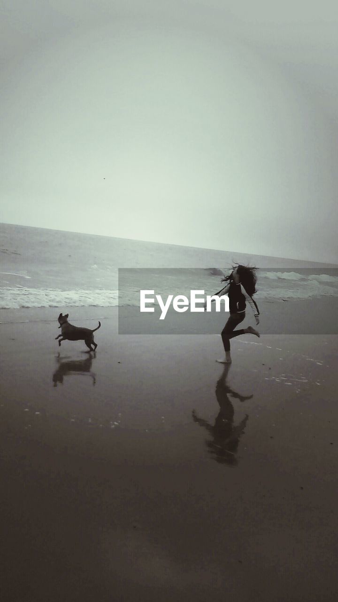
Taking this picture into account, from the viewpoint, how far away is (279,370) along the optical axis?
5.64 metres

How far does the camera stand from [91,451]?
9.84 feet

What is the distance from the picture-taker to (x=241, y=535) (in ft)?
7.13

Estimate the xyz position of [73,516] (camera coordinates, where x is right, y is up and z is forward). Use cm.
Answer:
(-54, -122, 225)

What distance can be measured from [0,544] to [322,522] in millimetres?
1773

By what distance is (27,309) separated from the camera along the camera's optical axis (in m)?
9.39

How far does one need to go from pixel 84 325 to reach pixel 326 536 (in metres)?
6.49

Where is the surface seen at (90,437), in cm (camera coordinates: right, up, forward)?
(-64, -111, 323)

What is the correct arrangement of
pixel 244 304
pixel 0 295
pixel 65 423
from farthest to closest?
pixel 0 295, pixel 244 304, pixel 65 423

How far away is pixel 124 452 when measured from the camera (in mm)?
3021

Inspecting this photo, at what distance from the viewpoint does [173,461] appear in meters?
2.92

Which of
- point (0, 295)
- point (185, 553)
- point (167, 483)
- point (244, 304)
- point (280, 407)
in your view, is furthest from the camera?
point (0, 295)

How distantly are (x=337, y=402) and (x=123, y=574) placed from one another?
10.6ft

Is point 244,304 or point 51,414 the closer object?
point 51,414

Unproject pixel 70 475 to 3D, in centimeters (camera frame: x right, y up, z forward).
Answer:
(-66, -117, 265)

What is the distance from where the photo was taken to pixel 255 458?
3.03m

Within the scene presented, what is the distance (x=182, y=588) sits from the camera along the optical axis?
1.84 metres

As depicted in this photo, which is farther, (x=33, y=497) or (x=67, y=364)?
(x=67, y=364)

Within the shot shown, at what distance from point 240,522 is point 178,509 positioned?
0.36 metres

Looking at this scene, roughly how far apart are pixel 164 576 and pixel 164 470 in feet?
2.95

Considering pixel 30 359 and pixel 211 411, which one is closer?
pixel 211 411

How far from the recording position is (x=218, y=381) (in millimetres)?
4961

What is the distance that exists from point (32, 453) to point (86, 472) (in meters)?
0.49
